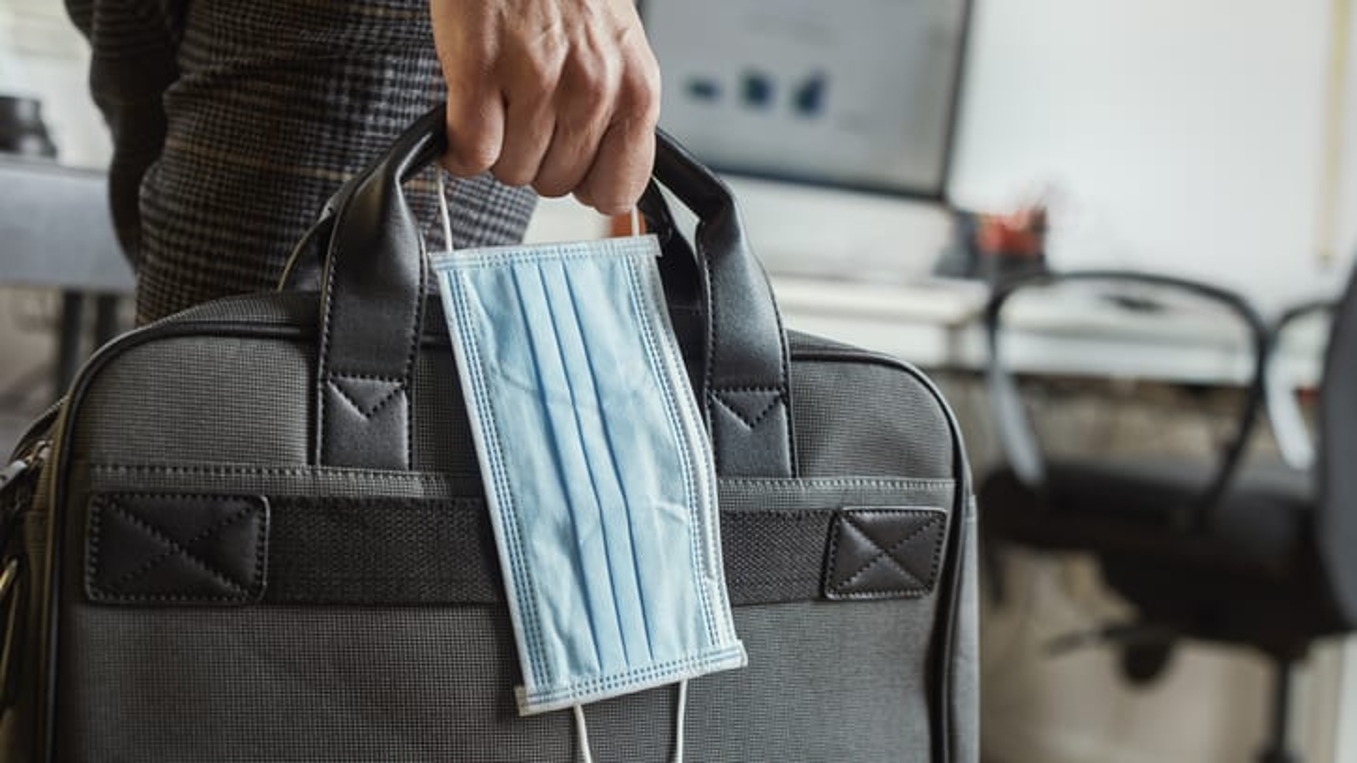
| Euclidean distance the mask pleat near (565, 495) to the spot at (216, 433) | 0.143m |
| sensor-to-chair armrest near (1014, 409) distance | 1.829m |
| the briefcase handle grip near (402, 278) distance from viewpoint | 0.805m |
